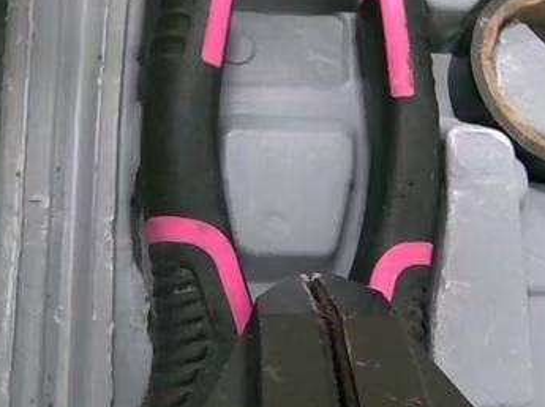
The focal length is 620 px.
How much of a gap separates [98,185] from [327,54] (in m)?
0.056

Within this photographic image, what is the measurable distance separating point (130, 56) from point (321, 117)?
40 mm

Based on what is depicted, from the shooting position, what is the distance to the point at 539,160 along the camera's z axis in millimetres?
124

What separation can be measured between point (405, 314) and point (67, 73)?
0.245ft

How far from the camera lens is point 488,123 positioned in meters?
0.126

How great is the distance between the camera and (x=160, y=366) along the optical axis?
9.9 cm

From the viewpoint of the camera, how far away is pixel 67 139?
0.360ft

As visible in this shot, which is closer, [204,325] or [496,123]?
[204,325]

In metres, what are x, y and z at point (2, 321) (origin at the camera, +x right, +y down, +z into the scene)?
(-0.044, 0.019, 0.097)

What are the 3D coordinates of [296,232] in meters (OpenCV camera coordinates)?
(0.004, 0.006, 0.120)

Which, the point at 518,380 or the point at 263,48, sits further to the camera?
the point at 263,48

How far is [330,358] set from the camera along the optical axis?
6.8 cm

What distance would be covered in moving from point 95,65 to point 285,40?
41 mm

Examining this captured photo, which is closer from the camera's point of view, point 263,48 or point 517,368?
point 517,368

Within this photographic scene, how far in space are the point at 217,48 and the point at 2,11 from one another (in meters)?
0.046

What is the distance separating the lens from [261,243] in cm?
11.9

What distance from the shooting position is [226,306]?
100mm

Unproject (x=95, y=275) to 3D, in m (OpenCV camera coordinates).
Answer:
(-0.031, 0.012, 0.106)

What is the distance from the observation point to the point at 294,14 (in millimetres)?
135

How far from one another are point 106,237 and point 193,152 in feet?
0.070

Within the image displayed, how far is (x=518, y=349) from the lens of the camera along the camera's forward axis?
111 mm
